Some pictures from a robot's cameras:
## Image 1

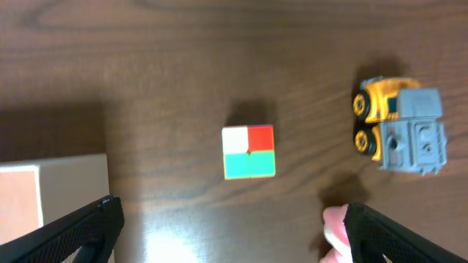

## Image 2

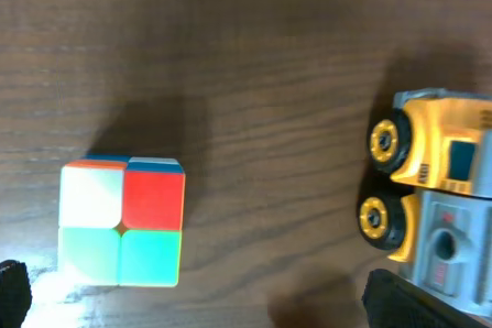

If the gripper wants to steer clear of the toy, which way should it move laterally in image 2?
right

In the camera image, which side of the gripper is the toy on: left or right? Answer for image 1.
right

